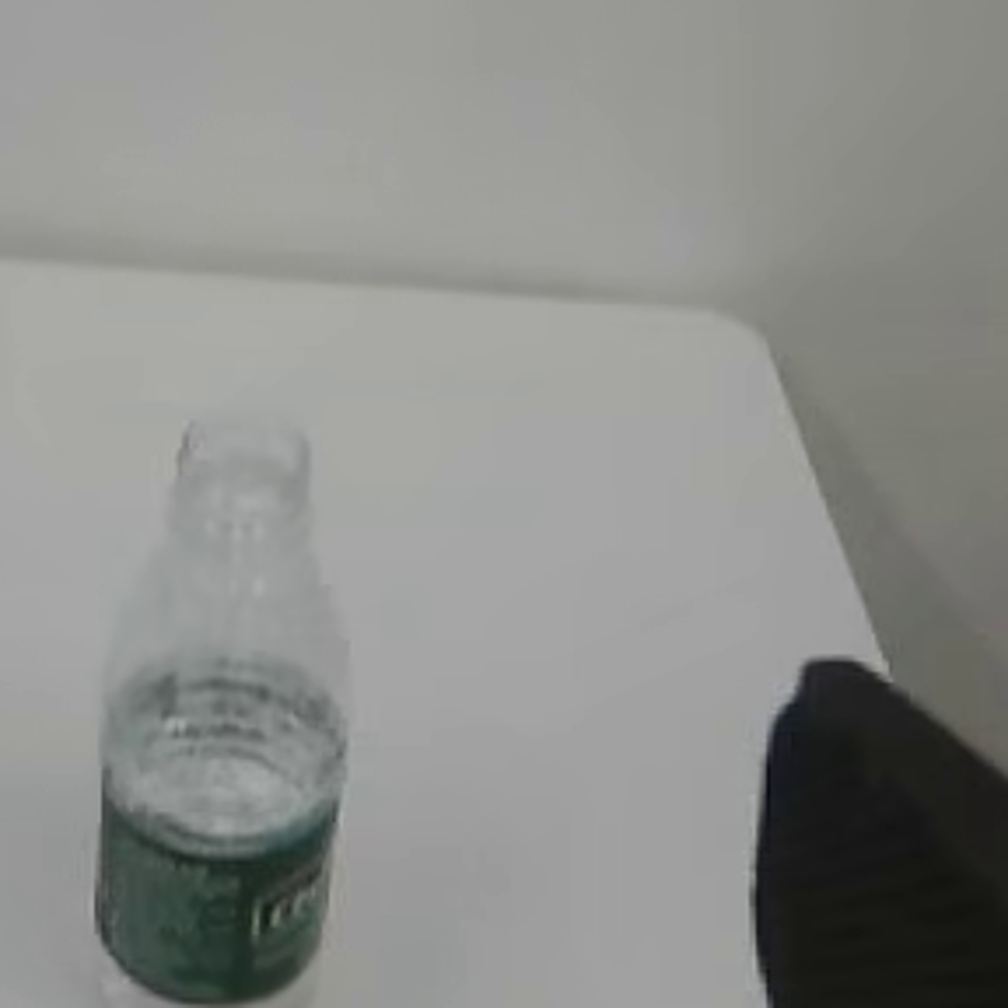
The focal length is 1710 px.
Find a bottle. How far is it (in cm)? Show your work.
Location: (225, 750)
Endpoints: (99, 728), (348, 735)
Apparent size = √((348 − 99)² + (735 − 728)²) = 249 px
Real size ≈ 5.9 cm
Distance = focal length × real size / apparent size = 1710 × 5.9 / 249 = 40.5 cm
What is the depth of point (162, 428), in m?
0.667
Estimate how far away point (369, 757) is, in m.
0.538
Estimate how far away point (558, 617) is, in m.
0.599
